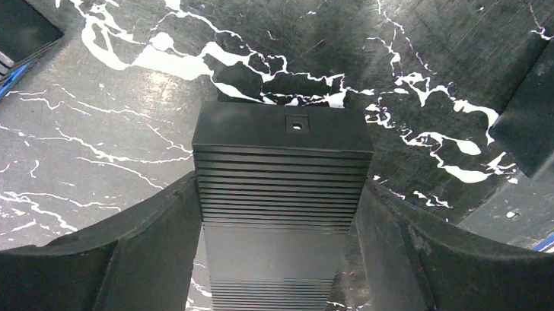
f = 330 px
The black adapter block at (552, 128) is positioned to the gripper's right.
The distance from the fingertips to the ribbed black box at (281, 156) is 3.2 centimeters.
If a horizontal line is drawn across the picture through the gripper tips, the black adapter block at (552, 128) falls above it.
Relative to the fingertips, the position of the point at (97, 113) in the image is higher.
